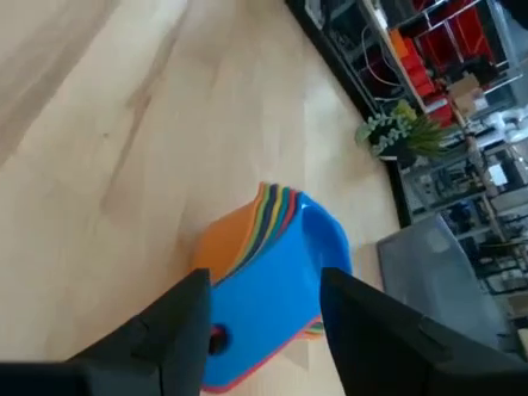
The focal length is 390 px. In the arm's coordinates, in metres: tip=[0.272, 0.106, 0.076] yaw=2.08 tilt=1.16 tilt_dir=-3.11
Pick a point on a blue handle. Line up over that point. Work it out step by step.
Blue handle: at (237, 357)
Where the gripper would land: (96, 343)
Offset right in the image ≈ 0.021 m
Offset up in the image ≈ -0.012 m
Image right, in the arm's axes = (cos(yaw), sin(yaw)) = (cos(2.08), sin(2.08)) = (-0.487, 0.873)
Image up, in the arm's axes = (-sin(yaw), cos(yaw)) = (-0.873, -0.487)
Move = offset right × image right + offset up × image up = 0.021 × (-0.487, 0.873) + (-0.012) × (-0.873, -0.487) = (0.000, 0.024) m
Target = tip + move = (0.272, 0.106) + (0.000, 0.024) = (0.272, 0.130) m
Distance to move = √(0.000² + 0.024²) = 0.024 m
Lined up before moving (within 0.02 m)? 0.024 ≥ 0.02, so no
